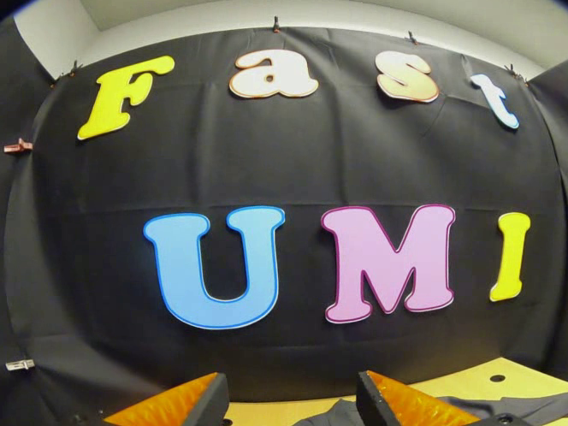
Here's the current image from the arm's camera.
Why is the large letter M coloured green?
The letter M is not green; it is pinkish-purple.
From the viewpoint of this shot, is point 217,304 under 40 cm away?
no
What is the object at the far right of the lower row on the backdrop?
A yellow letter I
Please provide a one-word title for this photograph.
Lettering
